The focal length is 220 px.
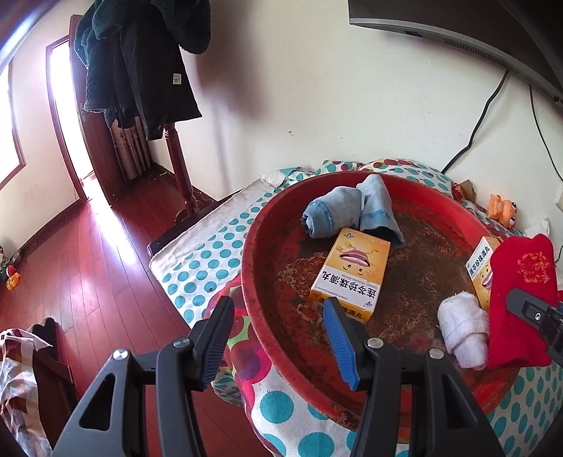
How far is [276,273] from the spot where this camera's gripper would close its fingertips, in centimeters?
7.6

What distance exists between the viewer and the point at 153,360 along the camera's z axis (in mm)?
66

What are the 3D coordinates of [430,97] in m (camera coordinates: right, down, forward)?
(0.311, -0.294, 0.280)

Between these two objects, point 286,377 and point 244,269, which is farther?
point 244,269

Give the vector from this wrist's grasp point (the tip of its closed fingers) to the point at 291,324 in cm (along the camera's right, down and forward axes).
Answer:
(1.2, 3.2, 3.6)

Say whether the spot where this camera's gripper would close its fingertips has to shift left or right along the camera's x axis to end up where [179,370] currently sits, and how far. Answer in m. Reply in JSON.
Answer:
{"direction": "left", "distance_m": 0.033}

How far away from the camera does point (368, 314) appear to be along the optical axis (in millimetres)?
142

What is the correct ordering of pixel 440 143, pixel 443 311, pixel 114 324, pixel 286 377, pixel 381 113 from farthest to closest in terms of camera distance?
pixel 114 324 → pixel 381 113 → pixel 440 143 → pixel 443 311 → pixel 286 377

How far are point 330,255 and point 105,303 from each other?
47.42 inches

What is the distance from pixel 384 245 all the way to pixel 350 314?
0.260 ft

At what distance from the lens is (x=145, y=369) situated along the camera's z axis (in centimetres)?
6.0

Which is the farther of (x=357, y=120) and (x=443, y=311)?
(x=357, y=120)

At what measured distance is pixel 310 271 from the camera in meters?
0.21

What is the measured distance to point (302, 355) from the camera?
146 mm

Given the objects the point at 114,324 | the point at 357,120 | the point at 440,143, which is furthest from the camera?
the point at 114,324

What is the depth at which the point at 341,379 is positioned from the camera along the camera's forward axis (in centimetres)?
13.0

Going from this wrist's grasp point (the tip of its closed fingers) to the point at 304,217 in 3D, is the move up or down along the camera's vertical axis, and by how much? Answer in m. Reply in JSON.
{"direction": "up", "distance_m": 0.060}

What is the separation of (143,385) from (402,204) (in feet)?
1.17

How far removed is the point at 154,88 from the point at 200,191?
0.97m

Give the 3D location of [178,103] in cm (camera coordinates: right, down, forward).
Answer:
(-33.3, -46.4, 55.7)

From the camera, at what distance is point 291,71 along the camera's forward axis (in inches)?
18.46

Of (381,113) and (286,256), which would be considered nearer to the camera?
(286,256)

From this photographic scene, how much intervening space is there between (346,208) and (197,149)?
3.795 ft

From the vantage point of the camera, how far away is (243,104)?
0.67 m

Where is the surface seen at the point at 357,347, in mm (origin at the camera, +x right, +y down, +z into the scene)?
(31, 41, 73)

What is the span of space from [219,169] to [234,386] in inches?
39.46

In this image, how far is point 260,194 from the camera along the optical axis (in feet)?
1.97
